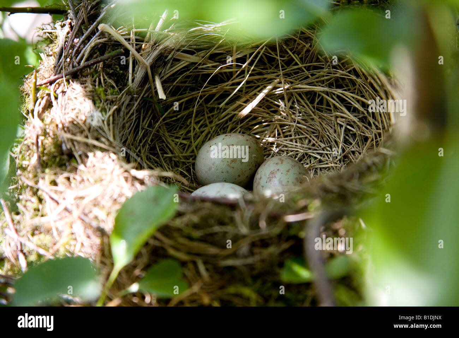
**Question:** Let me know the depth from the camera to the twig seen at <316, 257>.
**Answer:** around 15.0 centimeters

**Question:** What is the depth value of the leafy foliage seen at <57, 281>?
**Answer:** around 18.2 centimeters

